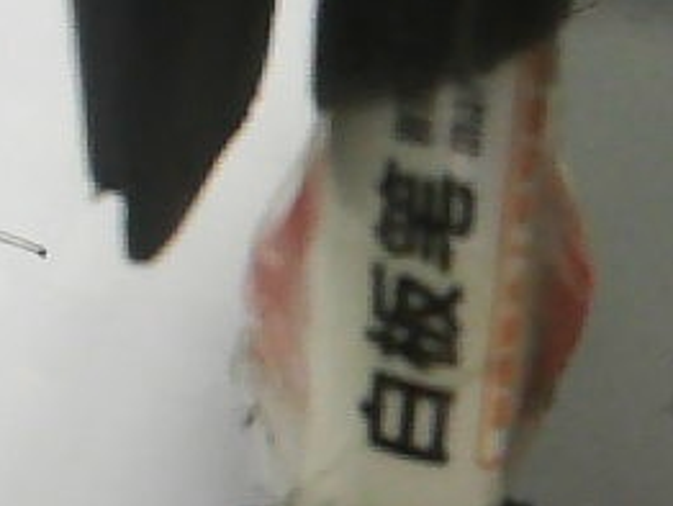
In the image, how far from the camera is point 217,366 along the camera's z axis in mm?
354

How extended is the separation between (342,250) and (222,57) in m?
0.02

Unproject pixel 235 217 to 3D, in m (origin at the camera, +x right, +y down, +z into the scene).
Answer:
(-0.028, -0.010, 0.355)

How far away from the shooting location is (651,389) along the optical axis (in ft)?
3.61

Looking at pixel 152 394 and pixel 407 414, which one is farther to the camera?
pixel 152 394

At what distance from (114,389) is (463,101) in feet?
0.86

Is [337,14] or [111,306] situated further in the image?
[111,306]

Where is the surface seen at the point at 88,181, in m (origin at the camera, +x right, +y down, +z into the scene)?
(-0.063, -0.018, 0.326)

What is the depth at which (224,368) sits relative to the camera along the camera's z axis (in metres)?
0.36

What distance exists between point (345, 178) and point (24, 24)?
0.24 m

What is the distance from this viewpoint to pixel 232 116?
0.298 ft

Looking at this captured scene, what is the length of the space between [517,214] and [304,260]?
16 mm

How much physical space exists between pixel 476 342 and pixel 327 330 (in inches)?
0.43

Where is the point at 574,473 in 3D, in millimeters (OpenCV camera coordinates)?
(206, 191, 1076)

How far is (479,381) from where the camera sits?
3.68 inches

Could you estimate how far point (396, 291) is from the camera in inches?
3.54

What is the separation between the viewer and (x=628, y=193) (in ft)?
3.92

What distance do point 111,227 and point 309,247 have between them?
9.66 inches

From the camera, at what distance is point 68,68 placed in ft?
1.06

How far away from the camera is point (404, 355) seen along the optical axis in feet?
0.30

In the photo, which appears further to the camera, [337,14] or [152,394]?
[152,394]
